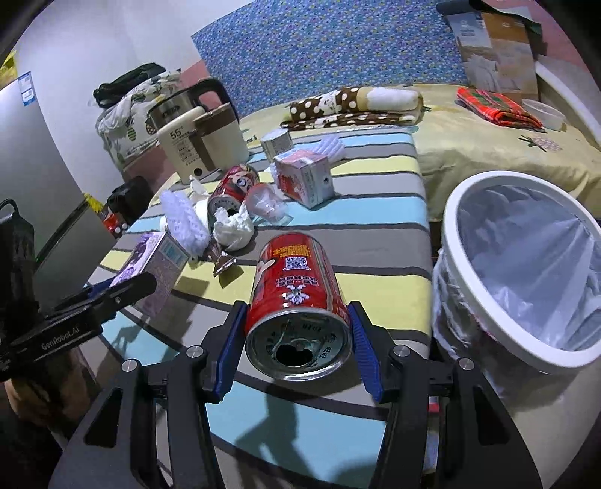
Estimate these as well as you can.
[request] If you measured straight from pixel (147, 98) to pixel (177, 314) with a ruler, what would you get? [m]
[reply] About 1.277 meters.
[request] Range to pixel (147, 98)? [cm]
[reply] About 85.4 centimeters.
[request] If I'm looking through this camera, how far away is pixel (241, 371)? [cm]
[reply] About 14.4 centimeters.
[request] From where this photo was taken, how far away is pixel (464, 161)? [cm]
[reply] About 40.2 centimeters.
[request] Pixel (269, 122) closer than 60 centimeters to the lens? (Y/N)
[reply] N.
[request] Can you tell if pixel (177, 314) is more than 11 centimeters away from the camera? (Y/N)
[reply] Y.
